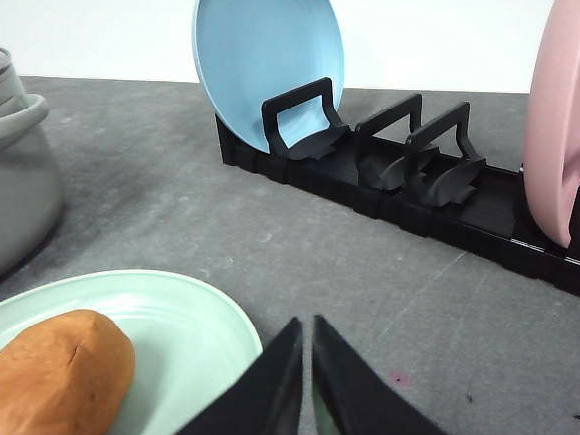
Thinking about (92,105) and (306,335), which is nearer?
(306,335)

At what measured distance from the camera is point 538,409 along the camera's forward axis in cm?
22.8

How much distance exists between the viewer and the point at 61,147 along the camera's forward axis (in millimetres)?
570

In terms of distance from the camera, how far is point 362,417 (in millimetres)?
74

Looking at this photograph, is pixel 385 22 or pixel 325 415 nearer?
pixel 325 415

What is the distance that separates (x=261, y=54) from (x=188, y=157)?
14.3 cm

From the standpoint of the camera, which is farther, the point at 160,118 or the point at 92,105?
the point at 92,105

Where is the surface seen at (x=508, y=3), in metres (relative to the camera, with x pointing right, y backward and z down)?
(0.287, -0.587, -0.281)

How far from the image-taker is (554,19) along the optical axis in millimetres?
229

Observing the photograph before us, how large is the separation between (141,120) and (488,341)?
0.539m

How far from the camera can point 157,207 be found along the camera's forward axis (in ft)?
1.414

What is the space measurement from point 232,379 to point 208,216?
0.631 ft

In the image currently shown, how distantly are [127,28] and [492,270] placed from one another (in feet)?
2.356

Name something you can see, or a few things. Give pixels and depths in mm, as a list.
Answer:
- potato (52, 373): 196 mm
- green plate (198, 329): 279 mm

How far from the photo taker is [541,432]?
0.218 metres

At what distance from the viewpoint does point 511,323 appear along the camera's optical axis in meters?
0.280

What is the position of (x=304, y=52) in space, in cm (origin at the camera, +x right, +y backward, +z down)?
(1.7, -50.8, -18.5)

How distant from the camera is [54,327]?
22.2 centimetres
